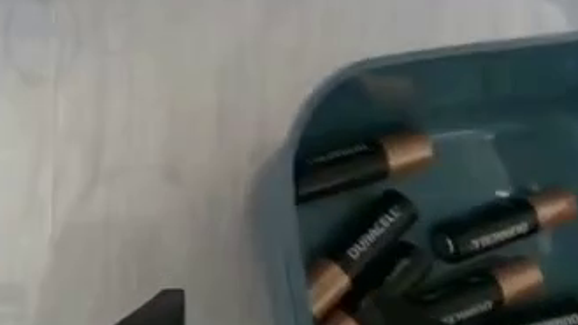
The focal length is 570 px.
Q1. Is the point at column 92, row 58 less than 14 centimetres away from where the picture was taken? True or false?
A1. false

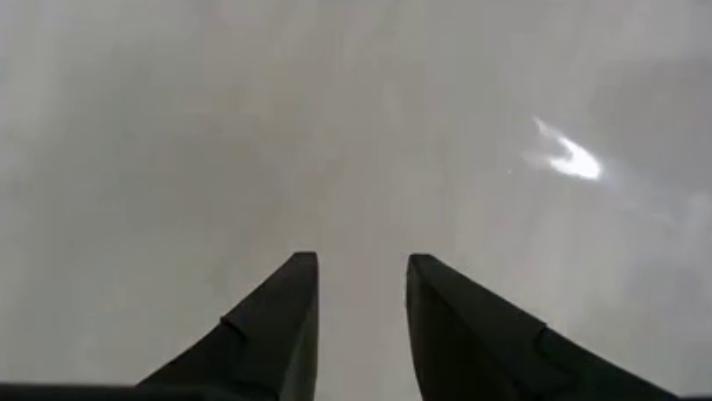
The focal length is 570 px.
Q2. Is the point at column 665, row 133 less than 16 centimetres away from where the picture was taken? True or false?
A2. false

